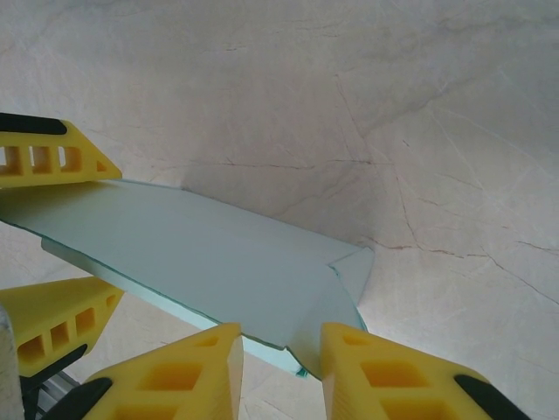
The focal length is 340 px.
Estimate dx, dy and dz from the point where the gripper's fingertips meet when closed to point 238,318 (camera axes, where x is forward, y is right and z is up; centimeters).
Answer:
(1.0, -1.3, 0.3)

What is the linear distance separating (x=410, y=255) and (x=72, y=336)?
7.06 inches

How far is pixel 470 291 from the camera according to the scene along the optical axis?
190mm

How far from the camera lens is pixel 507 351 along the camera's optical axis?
18.5cm

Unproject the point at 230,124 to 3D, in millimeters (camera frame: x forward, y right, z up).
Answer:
(246, -32, 62)

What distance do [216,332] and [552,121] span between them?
190 mm

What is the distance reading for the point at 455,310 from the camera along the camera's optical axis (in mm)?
194

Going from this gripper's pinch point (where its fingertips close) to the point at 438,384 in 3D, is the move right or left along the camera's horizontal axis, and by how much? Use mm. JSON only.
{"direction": "right", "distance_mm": 27}

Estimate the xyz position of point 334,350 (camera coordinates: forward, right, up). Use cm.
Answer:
(7.4, 1.3, -3.0)

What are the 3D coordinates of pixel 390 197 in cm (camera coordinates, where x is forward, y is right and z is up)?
(20.4, 6.9, 0.8)

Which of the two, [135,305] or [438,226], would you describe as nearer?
[438,226]

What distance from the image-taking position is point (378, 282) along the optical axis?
211 millimetres

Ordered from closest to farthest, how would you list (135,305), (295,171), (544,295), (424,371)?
(424,371) < (544,295) < (295,171) < (135,305)

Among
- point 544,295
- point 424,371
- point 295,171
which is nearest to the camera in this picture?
point 424,371

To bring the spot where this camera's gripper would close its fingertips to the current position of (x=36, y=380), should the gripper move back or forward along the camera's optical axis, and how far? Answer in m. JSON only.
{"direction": "forward", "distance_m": 0.043}

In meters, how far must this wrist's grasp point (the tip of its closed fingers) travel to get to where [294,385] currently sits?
0.172

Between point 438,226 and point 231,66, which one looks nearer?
point 438,226

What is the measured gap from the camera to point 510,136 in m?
0.177

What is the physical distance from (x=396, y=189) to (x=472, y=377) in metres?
0.151

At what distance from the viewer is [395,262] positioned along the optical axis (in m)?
0.206

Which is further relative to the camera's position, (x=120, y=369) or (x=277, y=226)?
(x=277, y=226)

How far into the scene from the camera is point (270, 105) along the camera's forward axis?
23.2 centimetres

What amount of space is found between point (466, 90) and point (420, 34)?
4.1 centimetres

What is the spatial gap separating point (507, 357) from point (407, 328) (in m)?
0.052

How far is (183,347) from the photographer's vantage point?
0.075 m

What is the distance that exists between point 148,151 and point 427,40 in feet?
0.706

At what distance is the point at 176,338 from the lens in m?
0.283
